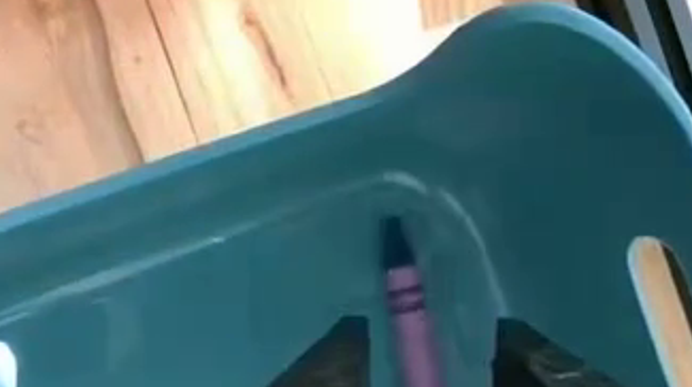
How far left/right, up/down and in/out from the fingertips is the teal bin at pixel (597, 160)? -> right by 3.1 centimeters, up by 2.3 centimeters, forward by 3.6 centimeters
